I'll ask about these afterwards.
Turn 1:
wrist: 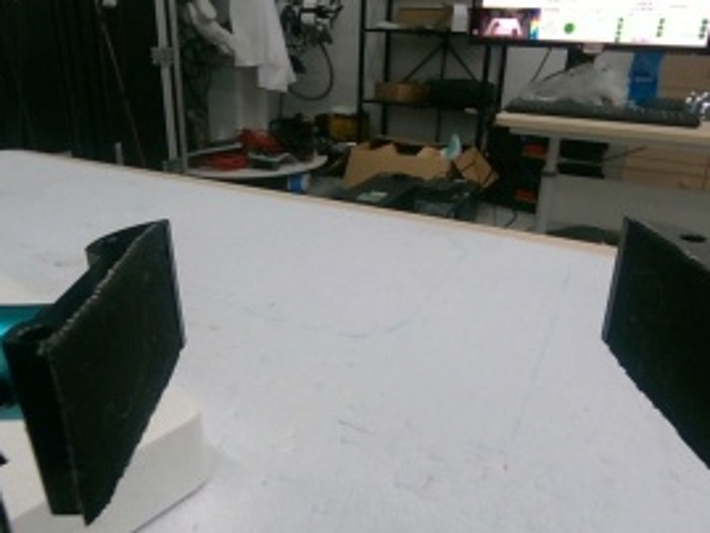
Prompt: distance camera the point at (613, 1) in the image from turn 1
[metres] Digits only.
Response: 1.49

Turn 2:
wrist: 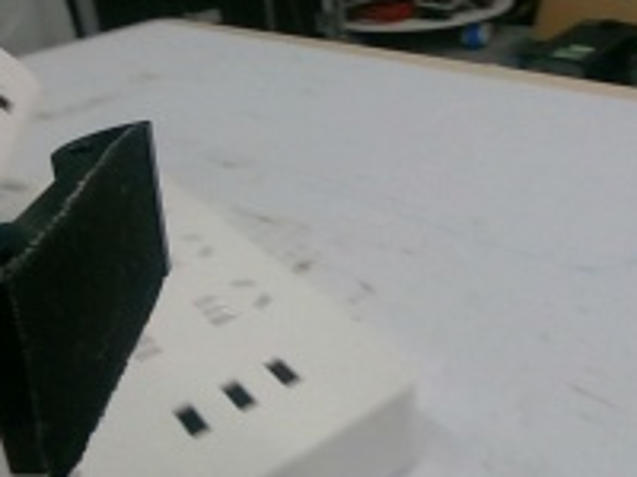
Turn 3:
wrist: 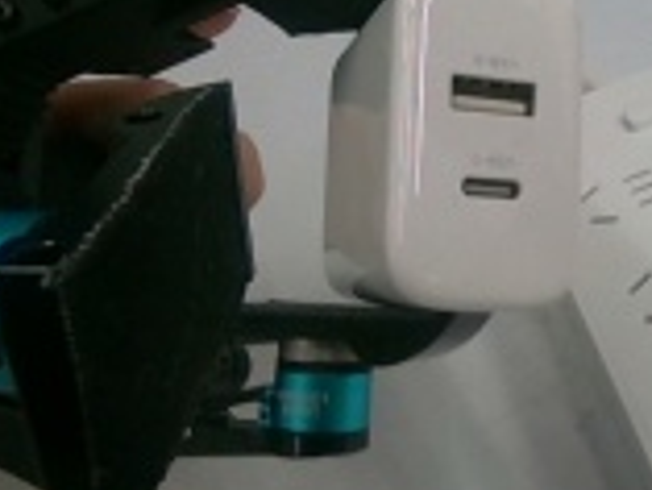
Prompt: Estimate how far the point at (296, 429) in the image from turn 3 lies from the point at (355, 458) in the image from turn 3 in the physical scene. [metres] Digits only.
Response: 0.11

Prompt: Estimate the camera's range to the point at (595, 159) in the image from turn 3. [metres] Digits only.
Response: 0.26

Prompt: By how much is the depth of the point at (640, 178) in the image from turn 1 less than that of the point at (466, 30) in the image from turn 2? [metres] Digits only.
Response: 0.73

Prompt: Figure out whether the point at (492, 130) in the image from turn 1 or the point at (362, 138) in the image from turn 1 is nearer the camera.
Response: point at (492, 130) in the image from turn 1

